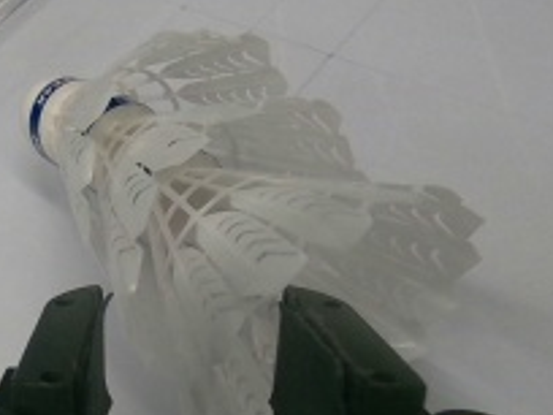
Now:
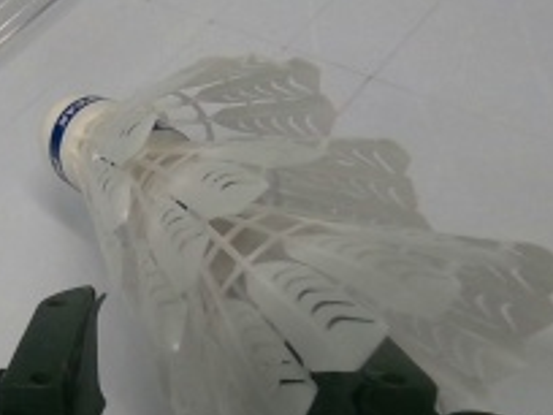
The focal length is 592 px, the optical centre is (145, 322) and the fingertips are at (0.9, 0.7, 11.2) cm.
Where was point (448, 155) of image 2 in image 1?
[400, 124]
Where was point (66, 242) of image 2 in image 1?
[47, 214]
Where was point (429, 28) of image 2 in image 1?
[386, 8]
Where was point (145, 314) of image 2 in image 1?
[109, 264]
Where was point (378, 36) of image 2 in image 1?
[338, 16]
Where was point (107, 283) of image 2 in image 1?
[80, 244]
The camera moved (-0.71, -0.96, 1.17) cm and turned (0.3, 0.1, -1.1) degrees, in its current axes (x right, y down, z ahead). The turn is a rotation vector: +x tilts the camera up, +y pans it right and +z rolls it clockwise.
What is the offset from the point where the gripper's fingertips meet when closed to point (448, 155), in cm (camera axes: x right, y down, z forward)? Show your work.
Match in image 1: (400, 124)
Lens distortion: small
With the camera's turn undone = (400, 124) rotated by (-0.3, -0.1, 1.1) degrees = (402, 132)
Parallax in x = 402 - 448 = -46 px
Pixels from centre = 402 - 145 = 257 px
Depth = (focal length * move right - pixels from centre * move ahead) / parallax = (592 * (-0.71) - 257 * 1.17) / (-46) = (-420.32 - 300.69) / (-46) = -721.01 / (-46) = 15.7 cm
Right of the camera = (x - centre x) * depth / focal length = (448 - 145) * 15.7 / 592 = 8.0 cm
Down from the camera = (y - centre y) * depth / focal length = (155 - 322) * 15.7 / 592 = -4.4 cm
Offset = (right, down, depth) - fingertips = (8.0, -4.4, 15.7) - (0.9, 0.7, 11.2) = (7.1, -5.1, 4.5) cm
Between the fingers? no
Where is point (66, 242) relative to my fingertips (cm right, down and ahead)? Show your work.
Match in image 1: (47, 214)
Lens distortion: small
With the camera's turn undone = (47, 214) rotated by (-0.3, -0.1, 1.1) degrees = (48, 215)
Parallax in y = 215 - 242 = -27 px
Pixels from centre = 215 - 322 = -107 px
Depth = (focal length * move down - pixels from centre * move ahead) / parallax = (592 * (-0.96) - (-107) * 1.17) / (-27) = (-568.32 - (-125.19)) / (-27) = -443.13 / (-27) = 16.4 cm
Right of the camera = (x - centre x) * depth / focal length = (66 - 145) * 16.4 / 592 = -2.2 cm
Down from the camera = (y - centre y) * depth / focal length = (242 - 322) * 16.4 / 592 = -2.2 cm
Offset = (right, down, depth) - fingertips = (-2.2, -2.2, 16.4) - (0.9, 0.7, 11.2) = (-3.1, -2.9, 5.2) cm
Between the fingers? no
